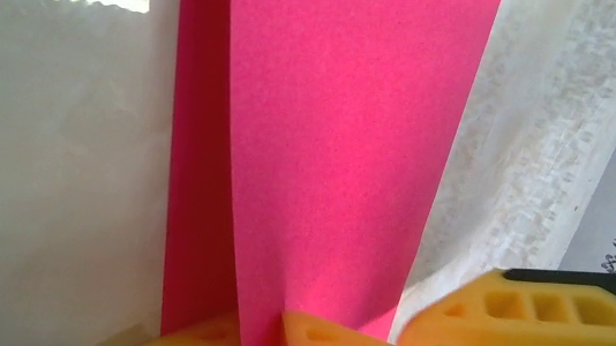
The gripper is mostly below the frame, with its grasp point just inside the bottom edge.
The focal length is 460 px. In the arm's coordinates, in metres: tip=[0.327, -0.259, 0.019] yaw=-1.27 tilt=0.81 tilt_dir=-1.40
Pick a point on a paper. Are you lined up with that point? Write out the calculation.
Paper: at (353, 93)
Where the gripper would land if lowered straight down: (252, 319)
Offset right in the image: about 0.027 m
Offset up in the image: about 0.044 m
Image right, in the arm's axes = (cos(yaw), sin(yaw)) = (cos(-1.27), sin(-1.27)) = (0.296, -0.955)
Image up, in the arm's axes = (-sin(yaw), cos(yaw)) = (0.955, 0.296)
Move = offset right * image right + offset up * image up = 0.027 * (0.296, -0.955) + 0.044 * (0.955, 0.296) = (0.050, -0.013) m
Goal = tip + move = (0.327, -0.259) + (0.050, -0.013) = (0.377, -0.272) m
Length of the move = sqrt(0.050^2 + (-0.013)^2) = 0.052 m
Lined up (within 0.02 m)? 0.052 >= 0.02, so no
